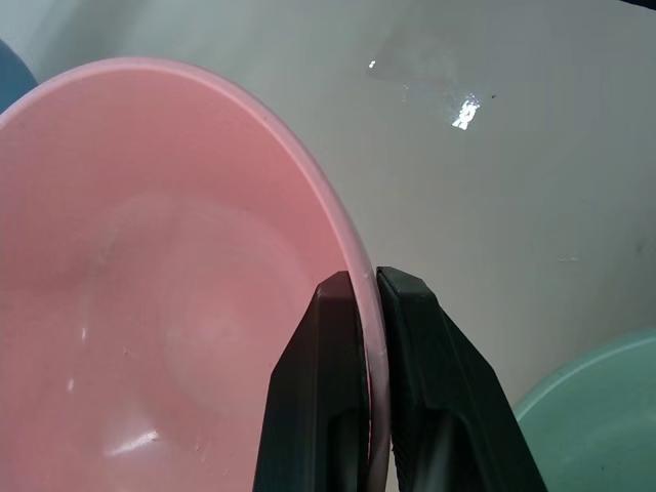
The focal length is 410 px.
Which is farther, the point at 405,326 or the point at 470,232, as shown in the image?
the point at 470,232

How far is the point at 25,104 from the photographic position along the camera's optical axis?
0.10 meters

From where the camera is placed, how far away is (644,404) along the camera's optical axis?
0.447 ft

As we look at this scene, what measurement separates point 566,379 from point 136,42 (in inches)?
11.93

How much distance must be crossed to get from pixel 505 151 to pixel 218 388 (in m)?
0.15

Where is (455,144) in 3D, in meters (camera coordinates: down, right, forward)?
(-0.047, 0.058, 0.182)

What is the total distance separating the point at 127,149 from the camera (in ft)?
0.39

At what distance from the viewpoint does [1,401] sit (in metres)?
0.14

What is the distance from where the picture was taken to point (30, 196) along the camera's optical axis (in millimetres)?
126

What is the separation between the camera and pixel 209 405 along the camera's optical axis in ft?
0.43

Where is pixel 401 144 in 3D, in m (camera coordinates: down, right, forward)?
(-0.049, 0.034, 0.191)

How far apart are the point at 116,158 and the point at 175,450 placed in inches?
3.84

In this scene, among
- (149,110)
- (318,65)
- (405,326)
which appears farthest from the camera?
(318,65)

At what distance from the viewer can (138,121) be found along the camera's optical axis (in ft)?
0.35

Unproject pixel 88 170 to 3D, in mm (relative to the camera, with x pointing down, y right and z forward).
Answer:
(-24, -74, 124)

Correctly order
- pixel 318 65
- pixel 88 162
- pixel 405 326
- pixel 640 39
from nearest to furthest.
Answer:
pixel 405 326 < pixel 88 162 < pixel 640 39 < pixel 318 65

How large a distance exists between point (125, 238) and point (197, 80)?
7.5 centimetres

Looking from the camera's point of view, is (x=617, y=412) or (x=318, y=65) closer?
(x=617, y=412)

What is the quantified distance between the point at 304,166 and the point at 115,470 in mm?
132

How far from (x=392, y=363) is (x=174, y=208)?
9.1 cm

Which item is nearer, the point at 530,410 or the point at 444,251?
the point at 530,410

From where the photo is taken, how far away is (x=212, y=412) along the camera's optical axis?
0.433 feet

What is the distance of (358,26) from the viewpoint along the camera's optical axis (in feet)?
0.68
